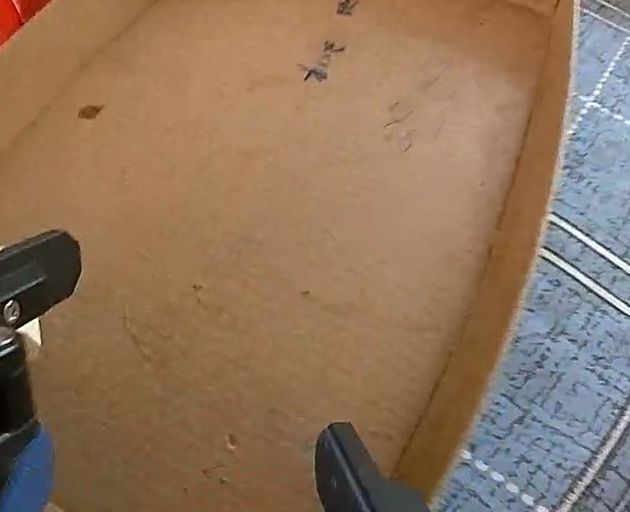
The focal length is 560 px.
Can you tell me whether the point at (x=459, y=313) or the point at (x=473, y=148) is closer to the camera? Reply in plain English.

The closer one is the point at (x=459, y=313).

Depth estimate for the point at (x=361, y=426), please. I need it in cm. Reply in plain English.

Depth: 14.4cm.

At what distance from the camera does the point at (x=95, y=387) appear (cm)? Reply in plain English.

15.3cm.

